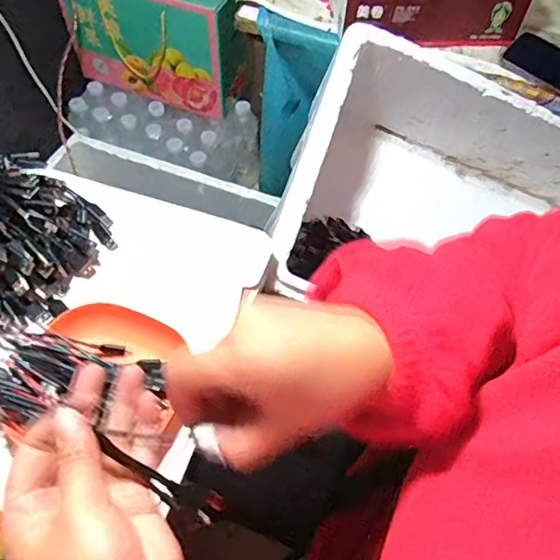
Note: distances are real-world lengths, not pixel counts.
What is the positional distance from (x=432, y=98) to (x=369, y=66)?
3.89 inches

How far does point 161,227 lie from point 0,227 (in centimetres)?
15.2

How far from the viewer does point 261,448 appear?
275mm

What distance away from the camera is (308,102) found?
83.7 centimetres

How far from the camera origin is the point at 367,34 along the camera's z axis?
0.615 m

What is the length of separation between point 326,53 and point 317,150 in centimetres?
22.4

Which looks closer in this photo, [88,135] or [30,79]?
[30,79]

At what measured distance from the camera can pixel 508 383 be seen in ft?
0.940

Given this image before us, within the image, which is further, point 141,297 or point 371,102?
point 371,102

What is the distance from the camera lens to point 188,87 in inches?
39.87

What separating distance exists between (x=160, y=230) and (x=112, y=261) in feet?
0.196

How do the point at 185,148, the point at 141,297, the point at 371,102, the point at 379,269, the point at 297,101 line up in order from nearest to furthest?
the point at 379,269
the point at 141,297
the point at 371,102
the point at 297,101
the point at 185,148

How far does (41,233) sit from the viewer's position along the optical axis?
0.510 metres

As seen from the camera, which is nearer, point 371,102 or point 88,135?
point 371,102

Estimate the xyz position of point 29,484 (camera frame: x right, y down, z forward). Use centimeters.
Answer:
(-12.8, 10.4, 27.5)

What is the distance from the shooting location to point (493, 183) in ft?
2.741

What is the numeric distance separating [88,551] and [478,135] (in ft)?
2.313

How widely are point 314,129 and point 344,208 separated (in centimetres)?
41.9

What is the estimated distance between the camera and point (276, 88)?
82.8 cm

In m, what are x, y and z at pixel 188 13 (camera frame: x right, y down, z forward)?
(-0.152, -0.452, 0.876)

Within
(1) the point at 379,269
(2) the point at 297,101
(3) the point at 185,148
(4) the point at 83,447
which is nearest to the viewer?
(4) the point at 83,447

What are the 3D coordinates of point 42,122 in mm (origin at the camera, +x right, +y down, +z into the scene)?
(-417, -281, 930)

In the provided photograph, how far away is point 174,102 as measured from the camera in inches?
41.82
